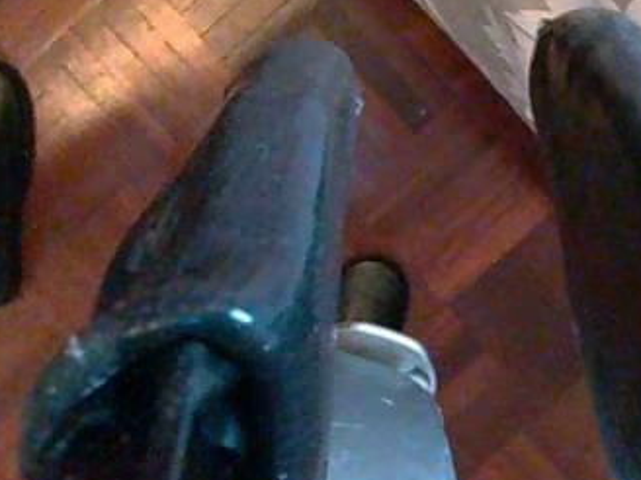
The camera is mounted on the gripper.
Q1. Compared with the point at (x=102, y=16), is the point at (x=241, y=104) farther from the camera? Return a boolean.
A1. False

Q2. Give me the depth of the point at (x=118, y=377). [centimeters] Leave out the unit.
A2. 6.6

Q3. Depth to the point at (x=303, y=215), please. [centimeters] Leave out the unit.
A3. 6.4

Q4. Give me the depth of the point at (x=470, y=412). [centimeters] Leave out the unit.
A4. 69.5

